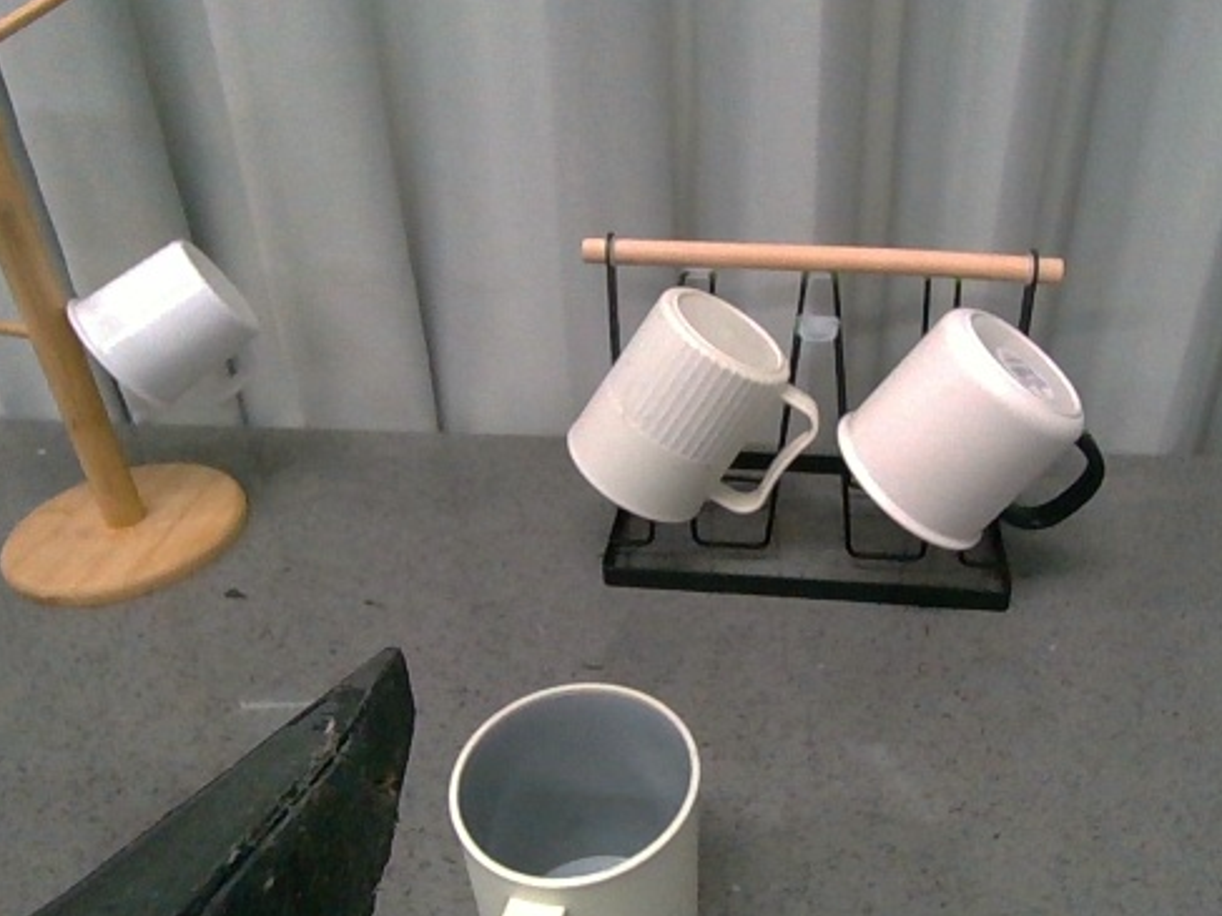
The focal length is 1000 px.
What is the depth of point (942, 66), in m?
0.599
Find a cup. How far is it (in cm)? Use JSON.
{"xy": [573, 791], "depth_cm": 38.7}
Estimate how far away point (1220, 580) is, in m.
0.568
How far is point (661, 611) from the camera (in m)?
0.543
